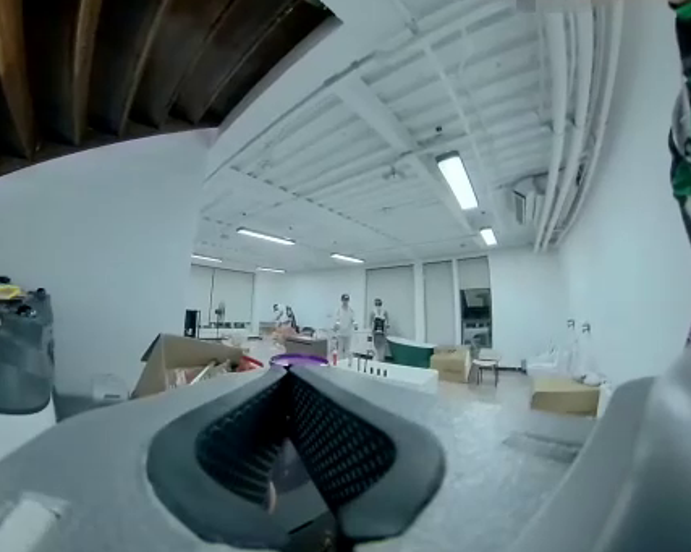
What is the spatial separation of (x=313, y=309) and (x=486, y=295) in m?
3.97

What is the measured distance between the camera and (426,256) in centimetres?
554.5

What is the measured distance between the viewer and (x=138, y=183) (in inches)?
45.40

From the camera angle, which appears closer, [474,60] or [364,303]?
[474,60]

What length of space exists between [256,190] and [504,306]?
215.63 inches

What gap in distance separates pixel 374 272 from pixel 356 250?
0.79m

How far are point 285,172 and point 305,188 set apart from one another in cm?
44.7

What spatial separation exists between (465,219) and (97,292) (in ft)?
14.14

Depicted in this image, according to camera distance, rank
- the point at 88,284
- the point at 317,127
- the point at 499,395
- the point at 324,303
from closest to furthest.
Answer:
the point at 88,284 → the point at 317,127 → the point at 499,395 → the point at 324,303

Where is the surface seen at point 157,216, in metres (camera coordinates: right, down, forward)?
(-1.272, -0.393, 1.321)

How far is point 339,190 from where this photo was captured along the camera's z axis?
2997mm

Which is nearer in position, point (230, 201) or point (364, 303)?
point (230, 201)

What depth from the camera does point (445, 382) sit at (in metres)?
4.40

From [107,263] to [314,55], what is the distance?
171.9 cm

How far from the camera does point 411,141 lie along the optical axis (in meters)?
1.98

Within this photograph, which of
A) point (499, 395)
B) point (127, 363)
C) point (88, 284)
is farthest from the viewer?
point (499, 395)

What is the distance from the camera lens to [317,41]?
0.90m

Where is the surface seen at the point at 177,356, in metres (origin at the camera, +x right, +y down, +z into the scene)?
(-0.855, 0.455, 1.070)

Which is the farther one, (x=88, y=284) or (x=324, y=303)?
(x=324, y=303)

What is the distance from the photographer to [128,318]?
1208 mm

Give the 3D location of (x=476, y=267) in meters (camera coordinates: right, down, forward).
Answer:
(3.027, -0.136, 5.539)

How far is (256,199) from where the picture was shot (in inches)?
123.13

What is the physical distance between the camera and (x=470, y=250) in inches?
215.33
